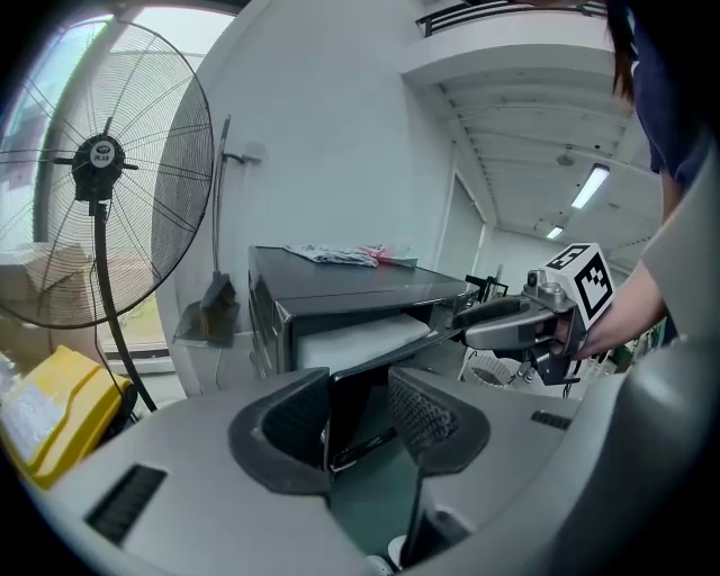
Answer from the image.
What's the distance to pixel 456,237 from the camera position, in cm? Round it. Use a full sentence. The distance from the camera to pixel 456,237 is 281 cm.
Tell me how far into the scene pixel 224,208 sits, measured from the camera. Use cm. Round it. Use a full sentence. Pixel 224,208 appears at a camera distance of 58 cm.
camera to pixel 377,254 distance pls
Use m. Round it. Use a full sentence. The range from the camera to pixel 377,254 is 0.60 m.
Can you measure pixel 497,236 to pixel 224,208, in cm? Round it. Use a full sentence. distance from pixel 497,236 to pixel 224,208 is roughly 637 cm
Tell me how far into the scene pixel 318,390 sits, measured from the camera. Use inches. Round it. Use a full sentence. The distance between the lens and pixel 318,390 is 3 in.
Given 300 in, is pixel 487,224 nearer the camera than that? yes
